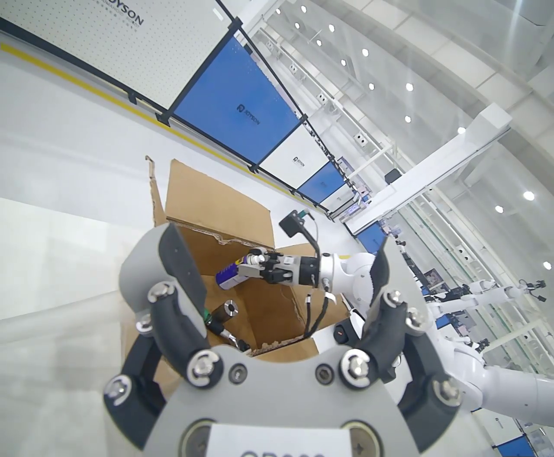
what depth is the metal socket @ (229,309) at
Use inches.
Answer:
18.6
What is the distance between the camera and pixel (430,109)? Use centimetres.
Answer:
518.6
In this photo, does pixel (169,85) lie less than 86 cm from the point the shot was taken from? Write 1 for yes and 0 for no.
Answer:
0
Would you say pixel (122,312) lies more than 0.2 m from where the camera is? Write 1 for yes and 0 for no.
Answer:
1
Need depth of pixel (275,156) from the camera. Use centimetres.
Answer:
323.2
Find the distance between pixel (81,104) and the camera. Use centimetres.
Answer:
130.3
